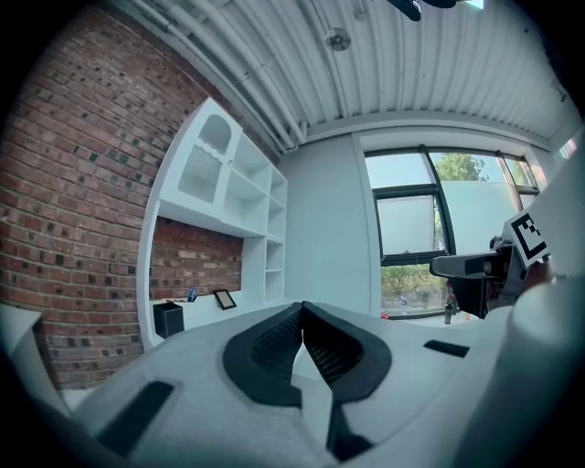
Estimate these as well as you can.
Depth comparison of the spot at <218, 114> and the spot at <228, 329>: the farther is the spot at <218, 114>.
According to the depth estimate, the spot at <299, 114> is 150.3 cm from the camera.
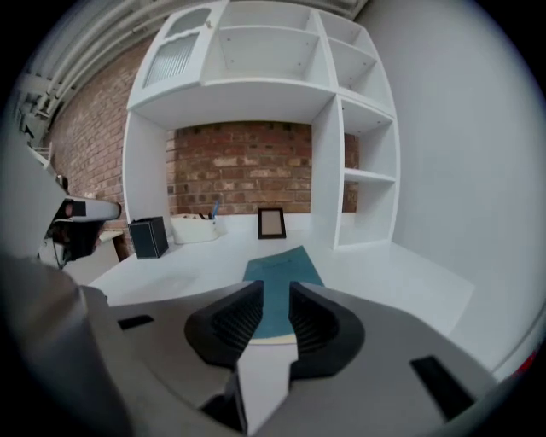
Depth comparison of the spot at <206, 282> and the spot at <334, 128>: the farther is the spot at <334, 128>.
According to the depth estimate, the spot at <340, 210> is 36.7 cm from the camera.
